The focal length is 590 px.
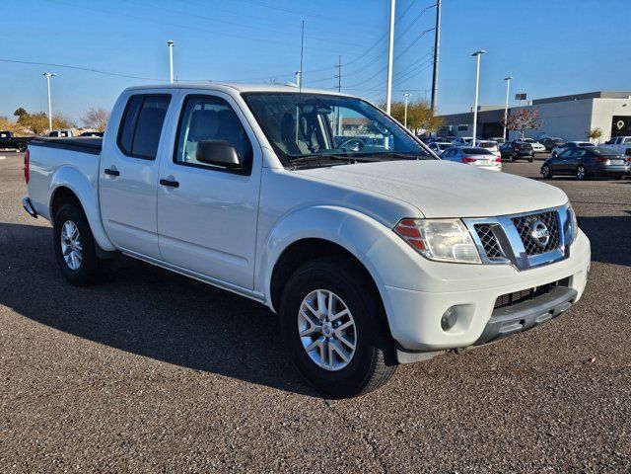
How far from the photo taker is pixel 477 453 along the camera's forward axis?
3.04 meters

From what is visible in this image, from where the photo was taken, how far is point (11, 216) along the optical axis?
36.6 feet

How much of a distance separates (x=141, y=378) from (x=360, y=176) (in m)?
1.97

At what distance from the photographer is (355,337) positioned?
3424mm

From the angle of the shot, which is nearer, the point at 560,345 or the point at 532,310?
the point at 532,310

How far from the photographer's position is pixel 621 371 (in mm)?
4051

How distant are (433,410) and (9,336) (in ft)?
11.1

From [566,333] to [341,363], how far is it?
2267 millimetres

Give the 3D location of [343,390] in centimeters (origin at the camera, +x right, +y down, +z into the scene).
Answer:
(17, 93, 357)

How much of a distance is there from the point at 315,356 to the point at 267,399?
1.28 feet

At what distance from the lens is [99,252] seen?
571 cm

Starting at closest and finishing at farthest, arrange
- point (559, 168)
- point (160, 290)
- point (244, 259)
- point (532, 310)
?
point (532, 310) → point (244, 259) → point (160, 290) → point (559, 168)

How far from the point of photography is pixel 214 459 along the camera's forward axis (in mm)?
2980

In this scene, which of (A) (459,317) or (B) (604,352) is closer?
(A) (459,317)

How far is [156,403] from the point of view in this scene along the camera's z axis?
11.7 ft

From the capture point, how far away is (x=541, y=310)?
344cm

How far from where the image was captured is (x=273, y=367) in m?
4.11

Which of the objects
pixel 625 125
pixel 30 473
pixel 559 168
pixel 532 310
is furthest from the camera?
pixel 625 125

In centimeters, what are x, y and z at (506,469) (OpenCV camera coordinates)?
(94, 114, 290)

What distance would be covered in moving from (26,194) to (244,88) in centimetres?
1322

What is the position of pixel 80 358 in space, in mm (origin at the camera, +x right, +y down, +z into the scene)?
(-1701, 881, 4254)

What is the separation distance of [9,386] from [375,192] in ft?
8.74

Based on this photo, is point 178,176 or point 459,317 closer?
point 459,317
